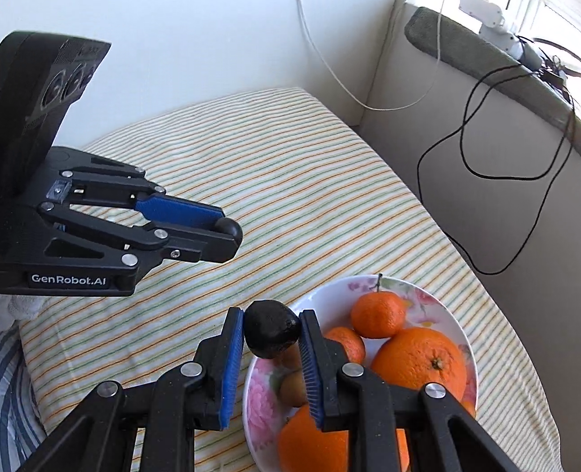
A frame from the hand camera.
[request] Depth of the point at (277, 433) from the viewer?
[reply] 14.0 cm.
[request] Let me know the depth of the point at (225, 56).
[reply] 32.7 cm.
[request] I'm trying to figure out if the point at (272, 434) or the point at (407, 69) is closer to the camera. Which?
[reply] The point at (272, 434).
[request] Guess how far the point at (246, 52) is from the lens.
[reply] 33.7 cm.
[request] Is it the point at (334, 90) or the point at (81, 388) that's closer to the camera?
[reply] The point at (81, 388).
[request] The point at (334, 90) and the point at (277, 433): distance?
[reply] 53.6 cm.
